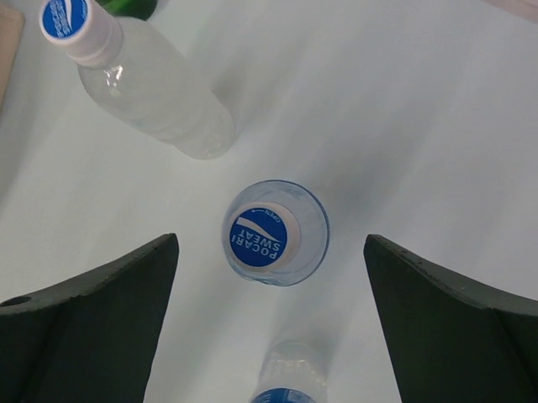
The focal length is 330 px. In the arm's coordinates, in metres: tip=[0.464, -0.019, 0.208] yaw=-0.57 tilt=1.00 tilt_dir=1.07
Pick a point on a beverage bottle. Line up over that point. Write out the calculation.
Beverage bottle: at (133, 71)
Spot straight below the gripper: (270, 240)
Error right in the image: about -0.081 m
Error up in the image: about 0.097 m
Image right, in the arm's axes = (cos(yaw), sin(yaw)) = (cos(-0.57), sin(-0.57)) = (0.842, -0.540)
Image up, in the arm's axes = (-sin(yaw), cos(yaw)) = (0.540, 0.842)
Move = error right * image right + error up * image up = -0.081 * (0.842, -0.540) + 0.097 * (0.540, 0.842) = (-0.016, 0.125) m
Target = tip + move = (0.464, -0.019) + (-0.016, 0.125) = (0.448, 0.106) m
Distance to move = sqrt((-0.016)^2 + 0.125^2) = 0.126 m
Lined up before moving (within 0.02 m)? 0.126 >= 0.02, so no
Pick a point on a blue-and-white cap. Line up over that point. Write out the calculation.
Blue-and-white cap: at (77, 25)
Spot straight below the gripper: (270, 240)
Error right in the image: about -0.090 m
Error up in the image: about 0.103 m
Image right, in the arm's axes = (cos(yaw), sin(yaw)) = (cos(-0.57), sin(-0.57)) = (0.842, -0.540)
Image up, in the arm's axes = (-sin(yaw), cos(yaw)) = (0.540, 0.842)
Move = error right * image right + error up * image up = -0.090 * (0.842, -0.540) + 0.103 * (0.540, 0.842) = (-0.020, 0.135) m
Target = tip + move = (0.464, -0.019) + (-0.020, 0.135) = (0.444, 0.116) m
Distance to move = sqrt((-0.020)^2 + 0.135^2) = 0.136 m
Lined up before moving (within 0.02 m)? 0.136 >= 0.02, so no
